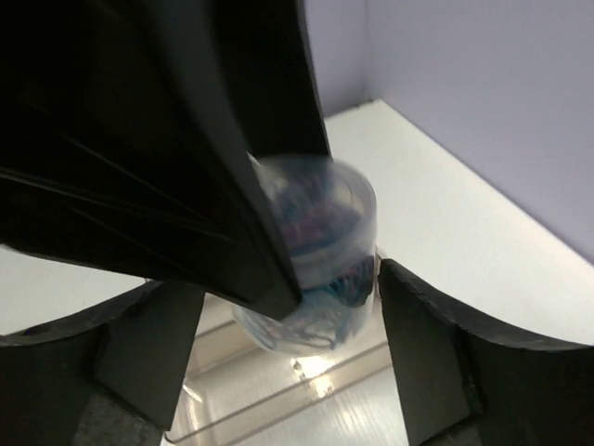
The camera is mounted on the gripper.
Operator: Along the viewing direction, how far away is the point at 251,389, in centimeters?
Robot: ~34.7 cm
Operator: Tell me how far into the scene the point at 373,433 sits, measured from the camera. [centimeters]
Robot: ~30.8 cm
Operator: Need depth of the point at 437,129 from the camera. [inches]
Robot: ~21.5 in
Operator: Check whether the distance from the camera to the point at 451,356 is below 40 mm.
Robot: no
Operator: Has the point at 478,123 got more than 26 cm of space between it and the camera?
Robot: yes
